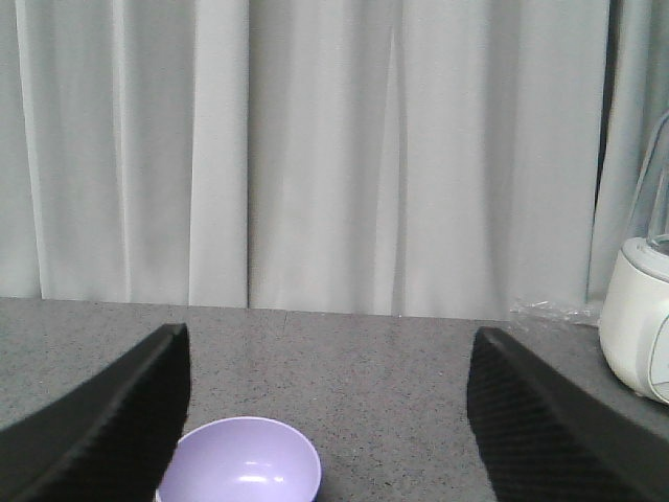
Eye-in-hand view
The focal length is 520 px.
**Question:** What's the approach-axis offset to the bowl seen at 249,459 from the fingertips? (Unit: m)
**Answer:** It's 0.277 meters.

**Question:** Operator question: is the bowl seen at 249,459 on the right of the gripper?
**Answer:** no

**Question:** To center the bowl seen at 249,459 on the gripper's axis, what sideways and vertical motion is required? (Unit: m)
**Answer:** Move 0.076 meters to the left and 0.302 meters down.

